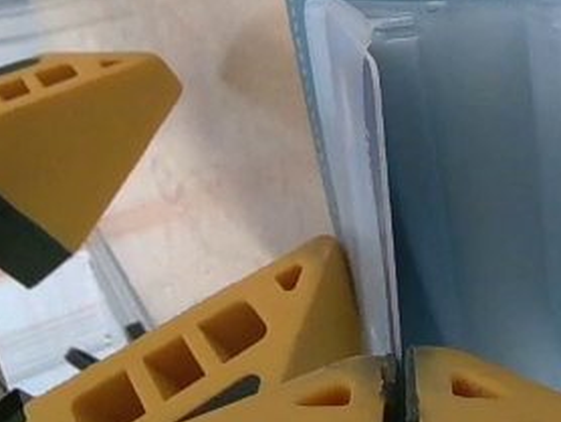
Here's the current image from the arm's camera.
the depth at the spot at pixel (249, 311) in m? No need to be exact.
0.15m
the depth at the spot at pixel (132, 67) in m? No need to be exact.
0.23m
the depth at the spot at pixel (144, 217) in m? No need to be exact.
0.41m
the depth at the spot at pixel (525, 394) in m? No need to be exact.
0.08m
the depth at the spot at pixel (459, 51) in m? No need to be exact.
0.10m
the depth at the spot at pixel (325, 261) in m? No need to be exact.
0.15m
